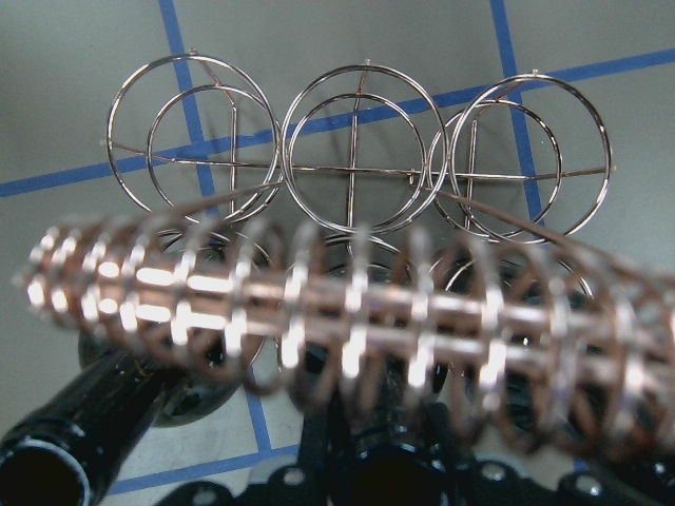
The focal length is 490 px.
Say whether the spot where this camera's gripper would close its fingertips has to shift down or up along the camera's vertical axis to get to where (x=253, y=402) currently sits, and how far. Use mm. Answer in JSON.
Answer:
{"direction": "down", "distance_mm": 56}

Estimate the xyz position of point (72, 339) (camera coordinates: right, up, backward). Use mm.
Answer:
(-204, -68, -365)

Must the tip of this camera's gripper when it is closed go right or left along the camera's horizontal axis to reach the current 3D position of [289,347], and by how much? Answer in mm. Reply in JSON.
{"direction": "left", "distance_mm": 24}

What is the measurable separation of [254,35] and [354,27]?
0.073 metres

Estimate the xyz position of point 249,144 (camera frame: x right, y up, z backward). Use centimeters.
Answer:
(-6.9, 7.7, -35.8)

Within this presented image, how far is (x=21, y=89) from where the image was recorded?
0.352 meters

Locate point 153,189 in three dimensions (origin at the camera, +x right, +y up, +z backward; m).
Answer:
(-0.140, 0.045, -0.359)

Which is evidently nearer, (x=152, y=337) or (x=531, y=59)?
(x=152, y=337)

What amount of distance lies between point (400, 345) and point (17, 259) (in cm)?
35.1

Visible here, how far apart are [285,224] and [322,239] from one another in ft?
0.100

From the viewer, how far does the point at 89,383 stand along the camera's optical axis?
0.138m

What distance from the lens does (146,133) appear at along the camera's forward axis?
357mm

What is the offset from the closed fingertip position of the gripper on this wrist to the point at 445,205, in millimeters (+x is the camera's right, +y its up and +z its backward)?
(65, 94, -204)

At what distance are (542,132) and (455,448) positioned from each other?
0.301 meters

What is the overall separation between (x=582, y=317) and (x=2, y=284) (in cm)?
39.3

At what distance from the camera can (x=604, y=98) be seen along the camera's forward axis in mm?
363

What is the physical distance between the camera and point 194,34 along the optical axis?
35.3 centimetres

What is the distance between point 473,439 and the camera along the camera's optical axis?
0.724 ft

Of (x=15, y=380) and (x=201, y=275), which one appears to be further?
(x=15, y=380)

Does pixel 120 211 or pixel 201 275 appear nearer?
pixel 201 275

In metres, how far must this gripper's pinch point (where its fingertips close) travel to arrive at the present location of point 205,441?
0.257

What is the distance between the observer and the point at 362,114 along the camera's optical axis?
359mm

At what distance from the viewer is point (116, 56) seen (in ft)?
1.156

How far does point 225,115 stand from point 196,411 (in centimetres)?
22.7

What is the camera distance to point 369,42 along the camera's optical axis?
356mm
